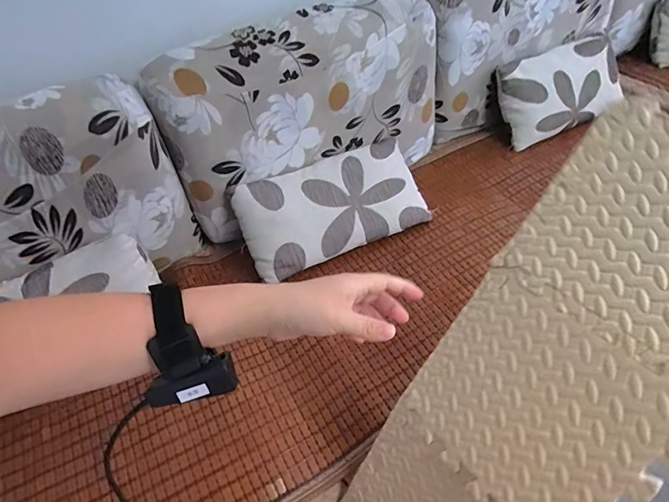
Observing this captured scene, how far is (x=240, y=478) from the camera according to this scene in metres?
0.82

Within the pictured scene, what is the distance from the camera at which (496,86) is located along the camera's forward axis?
136.2 centimetres

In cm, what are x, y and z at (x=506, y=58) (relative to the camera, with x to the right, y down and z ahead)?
(52.1, -58.4, 132.3)

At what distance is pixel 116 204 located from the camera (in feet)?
3.06

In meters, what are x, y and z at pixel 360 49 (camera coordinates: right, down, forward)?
(0.062, -0.486, 1.052)

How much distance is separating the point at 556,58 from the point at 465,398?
120.7cm

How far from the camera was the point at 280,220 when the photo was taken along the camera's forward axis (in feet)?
3.49

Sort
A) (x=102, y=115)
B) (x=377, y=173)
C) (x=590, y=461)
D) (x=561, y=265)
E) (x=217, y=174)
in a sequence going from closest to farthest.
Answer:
(x=590, y=461) → (x=561, y=265) → (x=102, y=115) → (x=217, y=174) → (x=377, y=173)

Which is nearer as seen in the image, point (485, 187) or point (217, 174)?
point (217, 174)

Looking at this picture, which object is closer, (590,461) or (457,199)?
(590,461)

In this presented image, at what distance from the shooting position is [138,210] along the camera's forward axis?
966 millimetres

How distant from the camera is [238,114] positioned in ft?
3.20

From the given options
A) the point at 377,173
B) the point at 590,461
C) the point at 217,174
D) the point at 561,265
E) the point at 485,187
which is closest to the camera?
the point at 590,461

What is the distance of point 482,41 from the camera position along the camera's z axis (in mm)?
1237

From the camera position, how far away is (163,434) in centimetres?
87.6

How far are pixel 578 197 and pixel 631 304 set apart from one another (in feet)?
0.54

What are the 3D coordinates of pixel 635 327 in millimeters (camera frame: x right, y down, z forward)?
(387, 98, 560)

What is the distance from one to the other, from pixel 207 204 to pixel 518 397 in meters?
0.79

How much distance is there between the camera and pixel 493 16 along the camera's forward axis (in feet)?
3.99

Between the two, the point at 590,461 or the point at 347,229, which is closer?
the point at 590,461

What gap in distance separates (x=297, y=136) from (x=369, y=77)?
9.28 inches

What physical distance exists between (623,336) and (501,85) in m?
0.98

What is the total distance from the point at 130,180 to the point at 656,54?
1.93 meters
